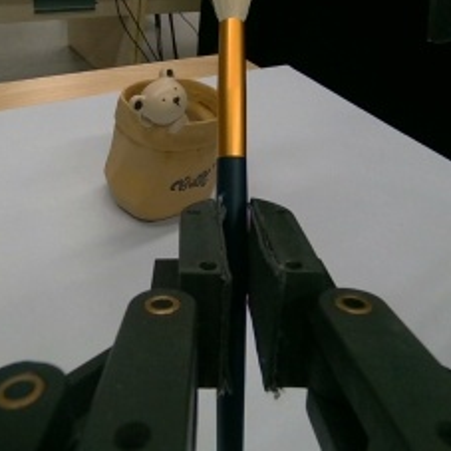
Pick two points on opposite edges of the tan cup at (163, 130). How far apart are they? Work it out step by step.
True size ~ 10.0 cm
Edges: (156, 220), (169, 69)
Size in the image = sqrt((169 - 156)**2 + (220 - 69)**2) = 152 px
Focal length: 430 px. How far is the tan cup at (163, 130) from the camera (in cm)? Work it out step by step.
Depth = focal length * true size / size in the image = 430 * 10.0 / 152 = 28.3 cm
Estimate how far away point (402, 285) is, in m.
0.297
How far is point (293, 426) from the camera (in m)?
0.210
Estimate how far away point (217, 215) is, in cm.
9.0
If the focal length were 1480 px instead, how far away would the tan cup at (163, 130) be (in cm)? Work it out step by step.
Depth = focal length * true size / size in the image = 1480 * 10.0 / 152 = 97.4 cm
